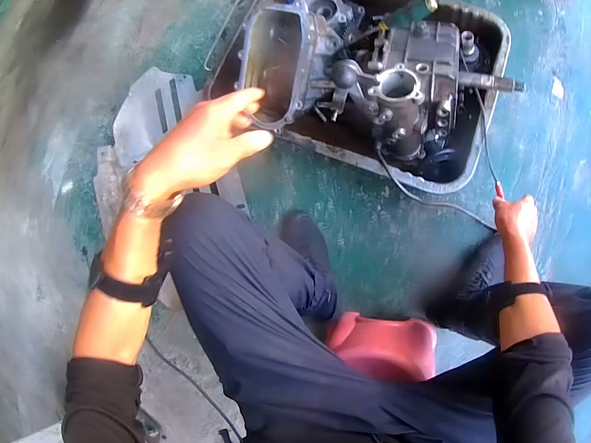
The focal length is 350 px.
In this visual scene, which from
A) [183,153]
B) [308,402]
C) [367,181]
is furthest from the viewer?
[367,181]

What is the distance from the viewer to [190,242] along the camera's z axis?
39.9cm

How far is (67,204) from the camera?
1.06 meters

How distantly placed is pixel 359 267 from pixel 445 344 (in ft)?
0.90

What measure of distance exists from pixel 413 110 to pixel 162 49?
836mm

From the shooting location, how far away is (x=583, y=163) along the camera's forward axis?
586mm

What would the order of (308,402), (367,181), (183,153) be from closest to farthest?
1. (183,153)
2. (308,402)
3. (367,181)

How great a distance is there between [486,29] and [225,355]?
31.12 inches

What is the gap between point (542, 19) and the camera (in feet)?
1.96

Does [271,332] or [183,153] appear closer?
[183,153]

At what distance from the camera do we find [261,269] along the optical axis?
450 millimetres

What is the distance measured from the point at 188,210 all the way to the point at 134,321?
0.16 metres

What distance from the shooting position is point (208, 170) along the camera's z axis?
296 mm

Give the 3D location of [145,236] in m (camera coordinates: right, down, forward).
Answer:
(-0.137, 0.015, 0.290)

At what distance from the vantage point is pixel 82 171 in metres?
1.04

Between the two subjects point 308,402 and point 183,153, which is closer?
point 183,153

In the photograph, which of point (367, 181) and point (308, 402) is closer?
point (308, 402)

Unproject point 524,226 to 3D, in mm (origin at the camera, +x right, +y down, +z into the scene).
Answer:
(342, 12, 436)

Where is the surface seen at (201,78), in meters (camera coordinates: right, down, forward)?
(-0.286, -0.413, 0.925)

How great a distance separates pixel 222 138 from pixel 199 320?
0.23 m

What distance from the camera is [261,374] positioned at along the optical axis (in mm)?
400

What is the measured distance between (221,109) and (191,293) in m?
0.23

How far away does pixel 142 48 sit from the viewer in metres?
0.97
